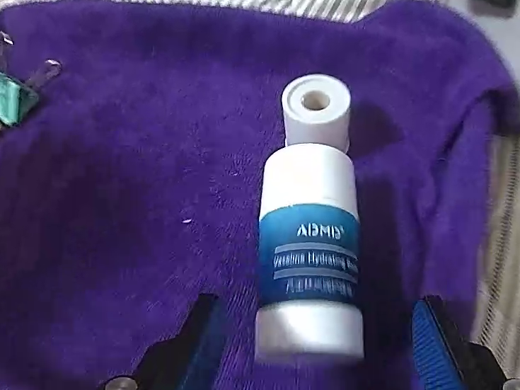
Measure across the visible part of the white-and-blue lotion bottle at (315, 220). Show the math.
True size: about 3.5 cm
Edge pixels: (258, 220), (359, 220)
Size in the image = 359 - 258 = 101 px
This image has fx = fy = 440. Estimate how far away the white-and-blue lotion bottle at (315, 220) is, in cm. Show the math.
Depth = focal length * true size / size in the image = 440 * 3.5 / 101 = 15.2 cm
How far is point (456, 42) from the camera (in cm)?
18.6
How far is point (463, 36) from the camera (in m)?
0.185
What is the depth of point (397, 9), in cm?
20.8
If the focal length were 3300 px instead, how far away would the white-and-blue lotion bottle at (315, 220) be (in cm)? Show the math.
Depth = focal length * true size / size in the image = 3300 * 3.5 / 101 = 114.4 cm
